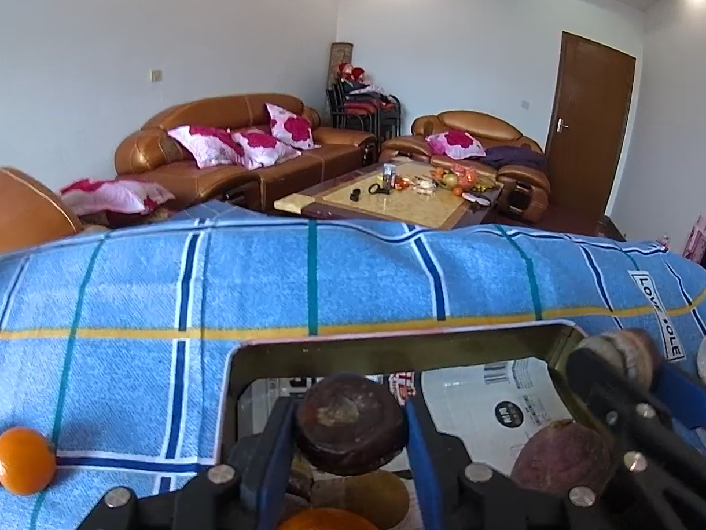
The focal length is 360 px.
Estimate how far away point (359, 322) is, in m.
0.206
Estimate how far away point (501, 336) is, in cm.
19.1
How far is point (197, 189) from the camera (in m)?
1.570
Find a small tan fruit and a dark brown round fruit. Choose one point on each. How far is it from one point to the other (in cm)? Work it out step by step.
Small tan fruit: pixel (377, 497), depth ≈ 12.7 cm
Dark brown round fruit: pixel (351, 422), depth ≈ 10.8 cm
Gap across the image ≈ 4.0 cm
Depth gap = 12.7 − 10.8 = 1.9 cm
Straight-line distance = √(gap across the image² + depth gap²) = √(4.0² + 1.9²) = 4.4 cm
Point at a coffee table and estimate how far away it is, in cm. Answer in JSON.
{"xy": [400, 196], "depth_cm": 149.9}
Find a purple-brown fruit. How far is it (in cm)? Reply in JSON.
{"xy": [562, 457], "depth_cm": 11.4}
